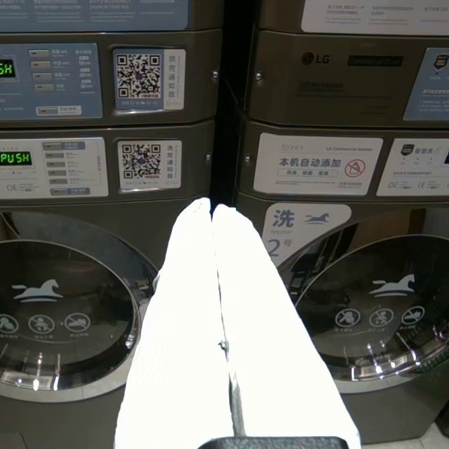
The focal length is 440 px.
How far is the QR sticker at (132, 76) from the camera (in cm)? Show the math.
True span ≈ 6.2 cm
Edge pixels: (116, 76), (161, 76)
Apparent span = 161 - 116 = 45 px
Distance = focal length * true span / apparent span = 440 * 6.2 / 45 = 60.6 cm
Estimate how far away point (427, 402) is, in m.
1.189
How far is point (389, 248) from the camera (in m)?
0.851
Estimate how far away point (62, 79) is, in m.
0.614
